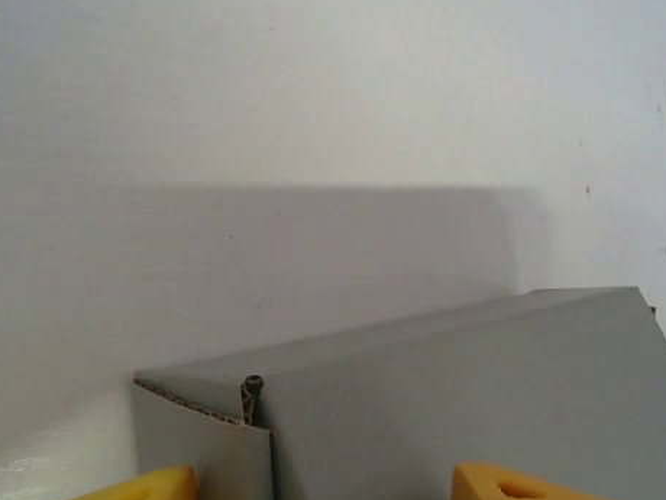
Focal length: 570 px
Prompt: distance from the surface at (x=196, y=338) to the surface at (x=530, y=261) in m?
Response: That's roughly 0.138 m.

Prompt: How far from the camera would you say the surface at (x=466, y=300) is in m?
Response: Depth: 0.184 m.

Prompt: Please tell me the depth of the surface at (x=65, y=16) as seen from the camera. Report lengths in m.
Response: 0.098 m, roughly.

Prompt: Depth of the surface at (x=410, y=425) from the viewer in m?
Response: Maybe 0.099 m.

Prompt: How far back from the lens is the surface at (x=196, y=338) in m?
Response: 0.117 m or so.

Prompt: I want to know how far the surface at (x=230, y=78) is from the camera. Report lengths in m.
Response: Maybe 0.121 m.

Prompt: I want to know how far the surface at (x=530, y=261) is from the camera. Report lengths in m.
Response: Roughly 0.210 m from the viewpoint.

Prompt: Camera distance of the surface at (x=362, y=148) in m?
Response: It's about 0.148 m away.

